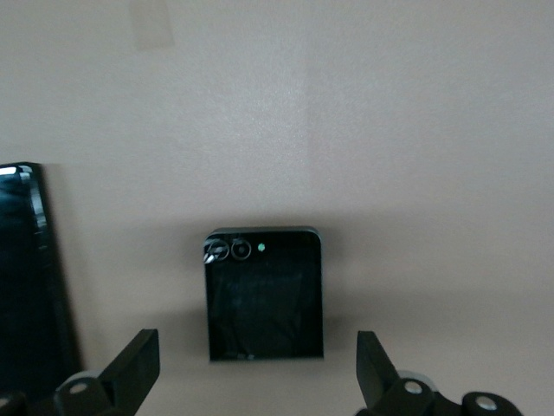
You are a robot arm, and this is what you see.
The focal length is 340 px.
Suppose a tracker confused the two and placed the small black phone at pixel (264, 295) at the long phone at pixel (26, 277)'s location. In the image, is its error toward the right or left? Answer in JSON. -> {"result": "left"}
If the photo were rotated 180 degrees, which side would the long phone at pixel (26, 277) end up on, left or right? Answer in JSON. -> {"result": "right"}
